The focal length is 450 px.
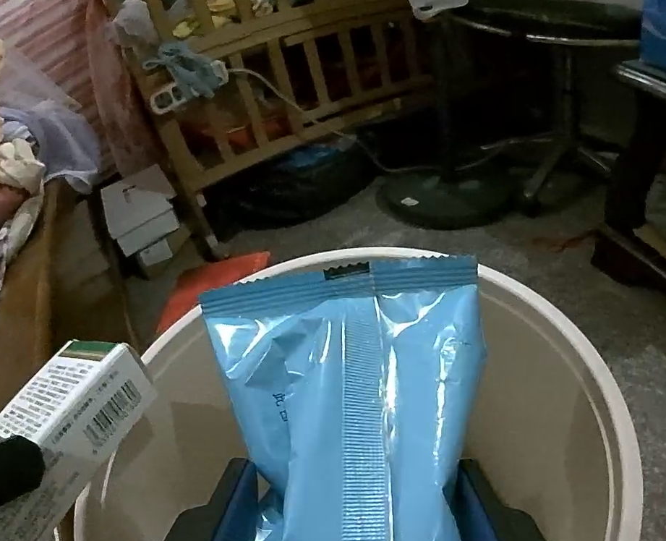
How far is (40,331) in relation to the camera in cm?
31.0

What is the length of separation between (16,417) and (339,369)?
128 millimetres

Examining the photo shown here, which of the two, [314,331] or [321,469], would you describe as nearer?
[321,469]

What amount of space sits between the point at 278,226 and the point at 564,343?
101.2 cm

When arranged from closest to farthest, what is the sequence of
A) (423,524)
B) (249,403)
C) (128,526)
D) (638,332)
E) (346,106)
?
(423,524)
(249,403)
(128,526)
(638,332)
(346,106)

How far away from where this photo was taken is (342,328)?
0.125 meters

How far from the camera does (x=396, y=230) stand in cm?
106.0

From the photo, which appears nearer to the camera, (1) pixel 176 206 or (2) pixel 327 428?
(2) pixel 327 428

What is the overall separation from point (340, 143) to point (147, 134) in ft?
2.244

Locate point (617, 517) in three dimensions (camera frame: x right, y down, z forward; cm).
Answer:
(10.8, 8.7, 12.4)

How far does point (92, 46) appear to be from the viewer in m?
1.188

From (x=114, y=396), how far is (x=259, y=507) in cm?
8.4

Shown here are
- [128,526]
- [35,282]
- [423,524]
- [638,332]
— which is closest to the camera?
[423,524]

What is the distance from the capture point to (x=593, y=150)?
1011 millimetres

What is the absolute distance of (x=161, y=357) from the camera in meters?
0.245

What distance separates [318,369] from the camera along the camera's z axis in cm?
11.7

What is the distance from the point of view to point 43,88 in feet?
2.419

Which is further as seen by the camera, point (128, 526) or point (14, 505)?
point (128, 526)

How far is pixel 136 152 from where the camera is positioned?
1366 mm

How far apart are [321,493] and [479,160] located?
1161 millimetres

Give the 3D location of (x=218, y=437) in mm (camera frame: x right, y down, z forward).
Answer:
(-76, 107, 270)

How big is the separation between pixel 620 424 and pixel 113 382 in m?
0.203

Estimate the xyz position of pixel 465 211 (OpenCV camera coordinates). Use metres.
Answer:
(0.303, -0.144, 1.004)
